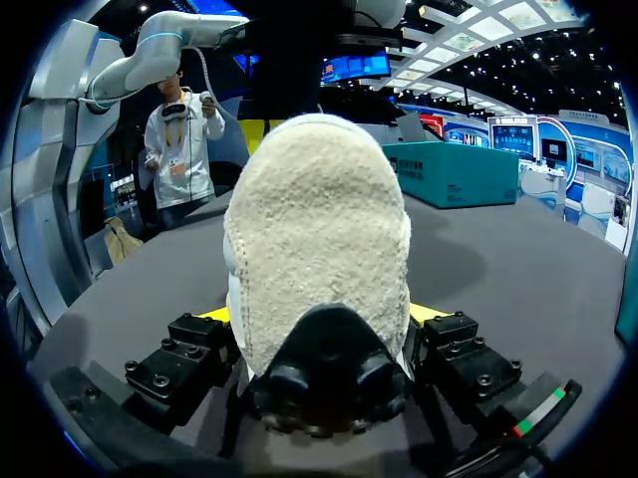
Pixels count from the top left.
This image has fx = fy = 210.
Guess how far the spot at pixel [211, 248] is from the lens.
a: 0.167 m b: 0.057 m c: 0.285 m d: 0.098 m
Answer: c
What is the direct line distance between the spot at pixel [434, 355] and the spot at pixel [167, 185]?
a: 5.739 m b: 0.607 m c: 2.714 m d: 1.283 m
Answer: d
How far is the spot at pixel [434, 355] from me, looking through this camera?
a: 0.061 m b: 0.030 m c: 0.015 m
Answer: a
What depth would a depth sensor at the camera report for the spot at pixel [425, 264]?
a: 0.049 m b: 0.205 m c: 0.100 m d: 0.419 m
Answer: b
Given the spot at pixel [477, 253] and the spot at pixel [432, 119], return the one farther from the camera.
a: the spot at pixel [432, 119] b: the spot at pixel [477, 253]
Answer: a
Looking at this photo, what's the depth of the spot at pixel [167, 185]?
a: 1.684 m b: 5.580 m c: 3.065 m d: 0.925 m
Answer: d
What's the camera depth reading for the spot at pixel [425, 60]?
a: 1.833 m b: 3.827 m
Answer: b
